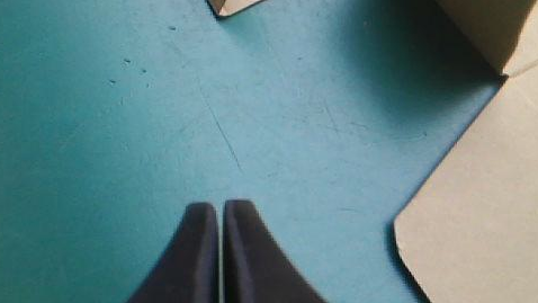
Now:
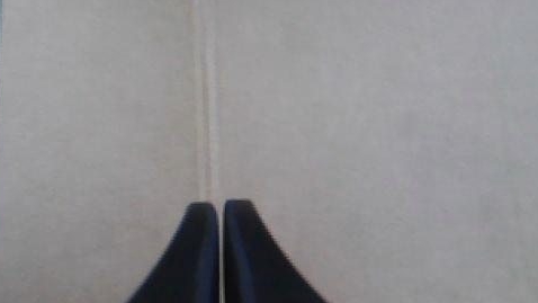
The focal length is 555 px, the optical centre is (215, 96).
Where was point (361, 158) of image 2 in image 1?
hidden
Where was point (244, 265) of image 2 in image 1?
on the gripper
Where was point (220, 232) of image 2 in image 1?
on the gripper
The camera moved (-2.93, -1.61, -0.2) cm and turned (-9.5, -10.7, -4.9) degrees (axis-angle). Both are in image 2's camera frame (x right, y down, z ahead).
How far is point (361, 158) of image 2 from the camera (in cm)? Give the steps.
Match in image 1: hidden, so can't triangulate
Estimated depth ≈ 26.8 cm
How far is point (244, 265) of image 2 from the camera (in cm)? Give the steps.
Match in image 1: it moves with the camera, so can't triangulate
Estimated depth ≈ 8.9 cm
